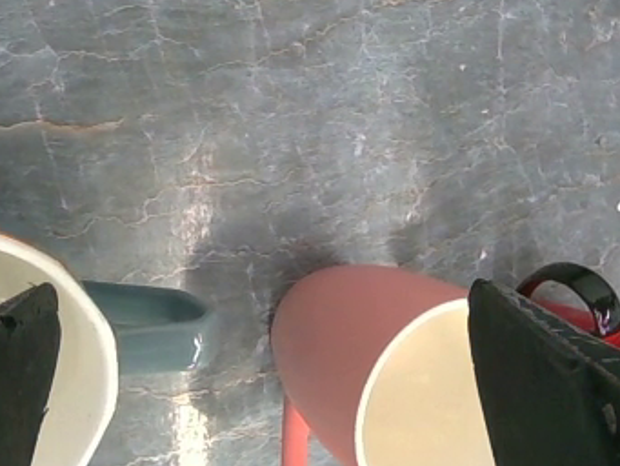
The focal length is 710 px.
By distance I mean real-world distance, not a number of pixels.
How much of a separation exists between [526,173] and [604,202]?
6.0 centimetres

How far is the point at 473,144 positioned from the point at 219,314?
15.3cm

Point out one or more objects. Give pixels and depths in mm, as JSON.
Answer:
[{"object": "pink mug", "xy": [406, 383], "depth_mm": 298}]

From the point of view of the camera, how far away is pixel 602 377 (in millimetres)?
95

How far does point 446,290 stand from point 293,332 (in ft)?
0.24

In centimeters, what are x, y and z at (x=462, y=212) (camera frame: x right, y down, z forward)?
(7.7, -1.1, 36.6)

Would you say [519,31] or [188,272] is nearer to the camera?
[188,272]

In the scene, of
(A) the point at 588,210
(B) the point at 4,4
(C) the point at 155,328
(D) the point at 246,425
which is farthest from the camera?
(A) the point at 588,210

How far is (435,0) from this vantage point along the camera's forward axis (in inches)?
13.33

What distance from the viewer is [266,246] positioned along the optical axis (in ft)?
1.06

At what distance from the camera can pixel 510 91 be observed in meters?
0.37

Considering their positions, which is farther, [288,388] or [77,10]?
[288,388]

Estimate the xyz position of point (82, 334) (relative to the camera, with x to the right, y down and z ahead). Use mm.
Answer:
(-61, 27, 187)

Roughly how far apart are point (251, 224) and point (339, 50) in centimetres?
8.8

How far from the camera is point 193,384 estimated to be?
31.8cm

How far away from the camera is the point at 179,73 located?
292mm

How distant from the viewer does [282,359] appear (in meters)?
0.31

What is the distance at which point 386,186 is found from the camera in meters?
0.34
